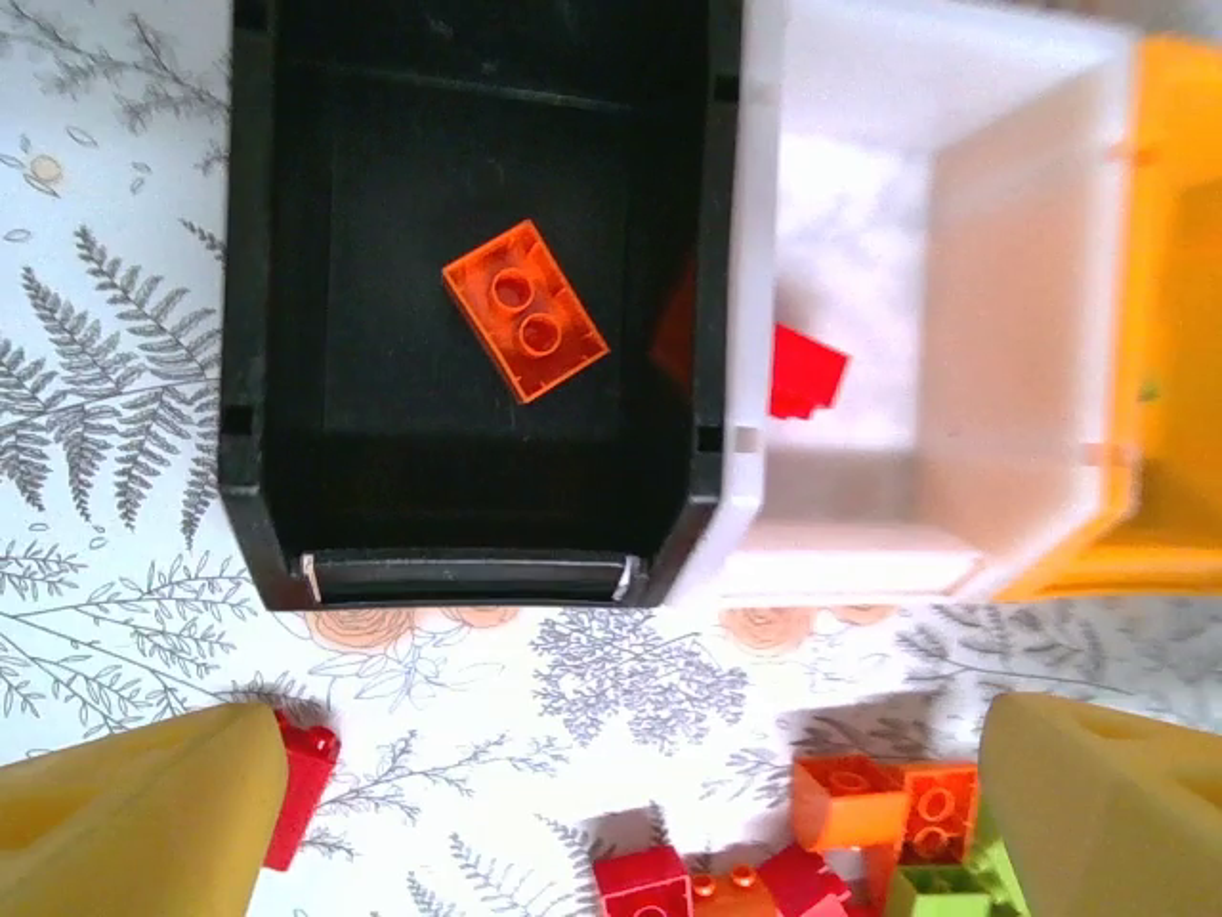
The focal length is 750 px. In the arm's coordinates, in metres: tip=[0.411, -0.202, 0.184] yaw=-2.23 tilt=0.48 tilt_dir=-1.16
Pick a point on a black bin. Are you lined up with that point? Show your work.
Black bin: pixel (405, 128)
Going straight down, the gripper lands at: (524, 565)
Offset right in the image ≈ -0.032 m
Offset up in the image ≈ 0.139 m
Image right, in the arm's axes = (cos(yaw), sin(yaw)) = (cos(-2.23), sin(-2.23)) = (-0.612, -0.790)
Image up, in the arm's axes = (-sin(yaw), cos(yaw)) = (0.790, -0.612)
Move = offset right · image right + offset up · image up = -0.032 · (-0.612, -0.790) + 0.139 · (0.790, -0.612) = (0.129, -0.060) m
Goal = tip + move = (0.411, -0.202) + (0.129, -0.060) = (0.540, -0.262) m
Length of the move = √(0.129² + (-0.060)²) = 0.142 m
Lined up (within 0.02 m)? 0.142 ≥ 0.02, so no
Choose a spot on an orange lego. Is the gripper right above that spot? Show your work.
Orange lego: pixel (850, 803)
Going straight down, the gripper lands at: (524, 565)
Offset right in the image ≈ 0.114 m
Offset up in the image ≈ -0.094 m
Image right, in the arm's axes = (cos(yaw), sin(yaw)) = (cos(-2.23), sin(-2.23)) = (-0.612, -0.790)
Image up, in the arm's axes = (-sin(yaw), cos(yaw)) = (0.790, -0.612)
Move = offset right · image right + offset up · image up = 0.114 · (-0.612, -0.790) + (-0.094) · (0.790, -0.612) = (-0.144, -0.033) m
Goal = tip + move = (0.411, -0.202) + (-0.144, -0.033) = (0.267, -0.235) m
Length of the move = √((-0.144)² + (-0.033)²) = 0.148 m
Lined up (within 0.02 m)? 0.148 ≥ 0.02, so no
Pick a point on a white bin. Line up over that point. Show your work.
White bin: pixel (969, 300)
Going straight down, the gripper lands at: (524, 565)
Offset right in the image ≈ 0.164 m
Offset up in the image ≈ 0.084 m
Image right, in the arm's axes = (cos(yaw), sin(yaw)) = (cos(-2.23), sin(-2.23)) = (-0.612, -0.790)
Image up, in the arm's axes = (-sin(yaw), cos(yaw)) = (0.790, -0.612)
Move = offset right · image right + offset up · image up = 0.164 · (-0.612, -0.790) + 0.084 · (0.790, -0.612) = (-0.034, -0.181) m
Goal = tip + move = (0.411, -0.202) + (-0.034, -0.181) = (0.377, -0.383) m
Length of the move = √((-0.034)² + (-0.181)²) = 0.184 m
Lined up already (within 0.02 m)? 0.184 ≥ 0.02, so no
